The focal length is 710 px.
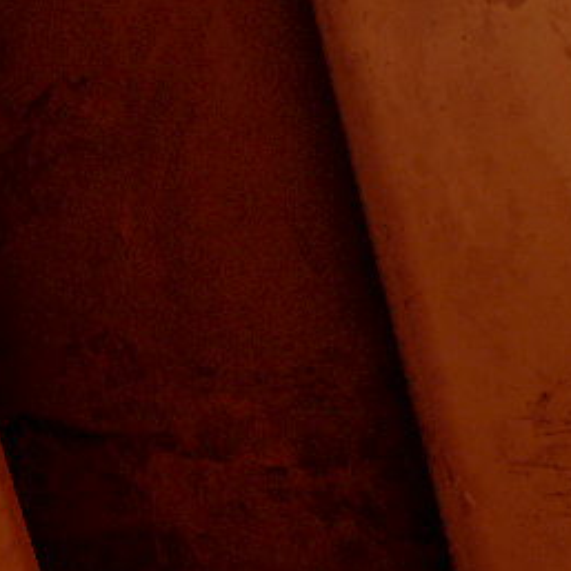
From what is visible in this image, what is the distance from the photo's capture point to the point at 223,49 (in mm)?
2923

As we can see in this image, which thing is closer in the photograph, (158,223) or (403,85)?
(403,85)

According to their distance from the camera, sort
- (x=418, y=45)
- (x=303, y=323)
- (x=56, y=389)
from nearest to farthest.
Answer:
(x=418, y=45)
(x=303, y=323)
(x=56, y=389)

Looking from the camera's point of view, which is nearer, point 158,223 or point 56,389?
point 158,223

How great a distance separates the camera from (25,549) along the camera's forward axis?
2563 millimetres

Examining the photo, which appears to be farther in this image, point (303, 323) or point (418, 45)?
point (303, 323)

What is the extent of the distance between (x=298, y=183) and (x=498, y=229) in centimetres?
87

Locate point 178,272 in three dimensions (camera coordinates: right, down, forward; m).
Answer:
(-0.52, -0.07, 3.28)

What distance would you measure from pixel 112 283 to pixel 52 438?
111 cm

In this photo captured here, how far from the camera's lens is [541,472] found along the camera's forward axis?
2492mm

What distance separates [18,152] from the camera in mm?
3494

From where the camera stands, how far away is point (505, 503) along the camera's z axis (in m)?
2.57

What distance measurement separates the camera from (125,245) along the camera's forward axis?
11.0 ft

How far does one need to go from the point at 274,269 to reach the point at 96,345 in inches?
44.4

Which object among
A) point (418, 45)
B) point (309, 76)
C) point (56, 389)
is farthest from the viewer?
point (56, 389)

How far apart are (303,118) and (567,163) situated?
3.33 feet

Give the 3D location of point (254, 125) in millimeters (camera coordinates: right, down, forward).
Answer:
(-150, -661, 2953)

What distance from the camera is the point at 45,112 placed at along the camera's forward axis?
132 inches

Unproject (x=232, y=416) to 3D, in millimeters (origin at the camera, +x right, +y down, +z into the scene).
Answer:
(-275, 612, 3365)

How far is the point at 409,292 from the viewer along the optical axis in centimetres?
252

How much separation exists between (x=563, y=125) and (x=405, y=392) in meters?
1.22

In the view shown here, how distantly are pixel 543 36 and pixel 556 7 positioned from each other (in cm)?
8

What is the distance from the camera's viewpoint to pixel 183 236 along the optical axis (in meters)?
3.22
